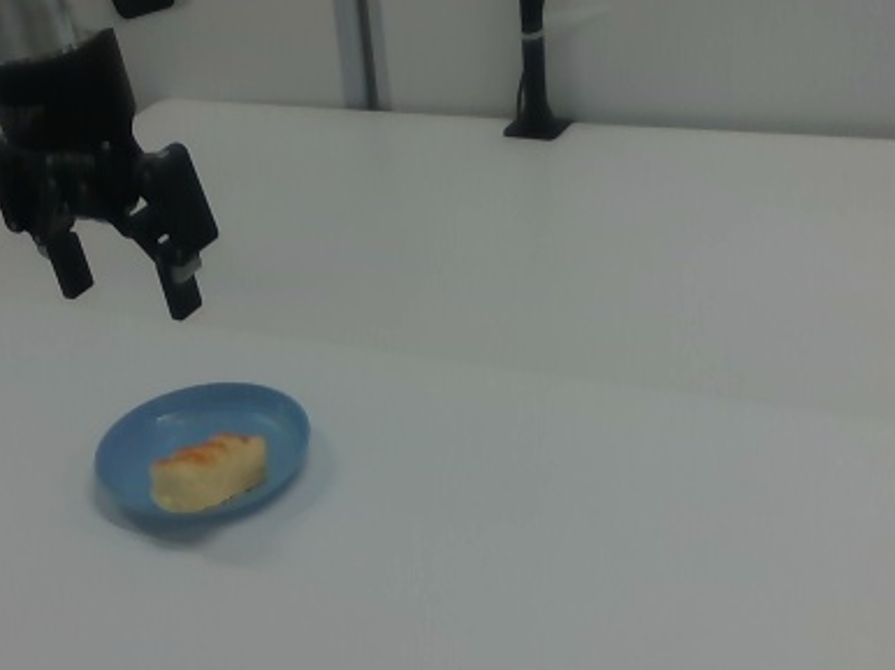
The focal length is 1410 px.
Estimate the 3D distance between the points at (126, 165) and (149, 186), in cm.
2.1
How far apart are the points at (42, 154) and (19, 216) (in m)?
0.10
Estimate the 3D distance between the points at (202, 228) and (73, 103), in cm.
9.8
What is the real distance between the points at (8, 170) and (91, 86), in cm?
10.8
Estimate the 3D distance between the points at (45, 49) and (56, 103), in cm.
2.8
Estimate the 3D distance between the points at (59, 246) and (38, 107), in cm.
12.6
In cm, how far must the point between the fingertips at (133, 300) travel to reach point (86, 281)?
4.4
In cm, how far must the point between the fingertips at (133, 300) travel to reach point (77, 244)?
5.3
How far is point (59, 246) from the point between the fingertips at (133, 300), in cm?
5.6
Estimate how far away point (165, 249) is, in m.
0.79
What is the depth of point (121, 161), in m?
0.77
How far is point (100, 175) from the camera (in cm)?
78.3
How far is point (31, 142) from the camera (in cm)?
76.0
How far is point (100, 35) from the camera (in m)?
0.77
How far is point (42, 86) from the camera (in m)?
0.74
